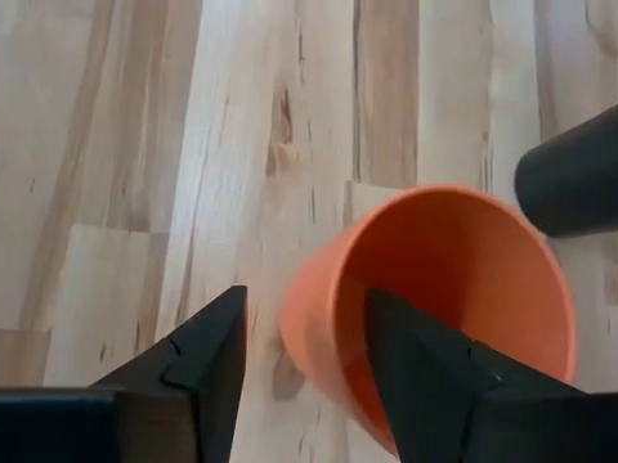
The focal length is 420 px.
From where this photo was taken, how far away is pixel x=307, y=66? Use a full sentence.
Pixel x=307, y=66 has a depth from the camera of 23.7 centimetres.
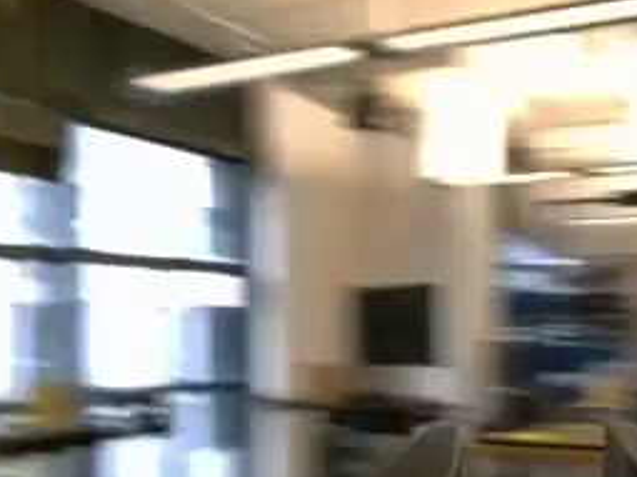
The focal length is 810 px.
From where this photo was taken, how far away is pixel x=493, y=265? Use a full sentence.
Pixel x=493, y=265 has a depth from the camera of 498.3 centimetres.
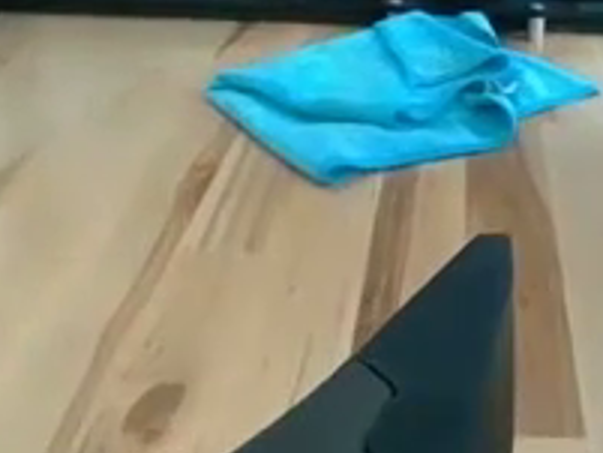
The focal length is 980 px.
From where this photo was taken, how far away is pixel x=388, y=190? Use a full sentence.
Pixel x=388, y=190 has a depth from the camera of 51.7 centimetres.
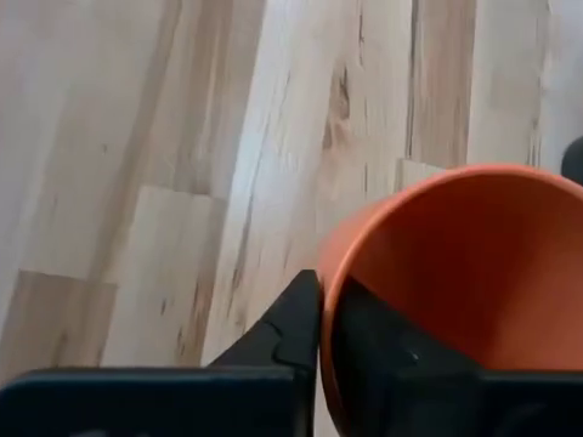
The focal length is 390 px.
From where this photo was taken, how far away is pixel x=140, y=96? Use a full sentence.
Pixel x=140, y=96 has a depth from the camera of 20.0 centimetres.
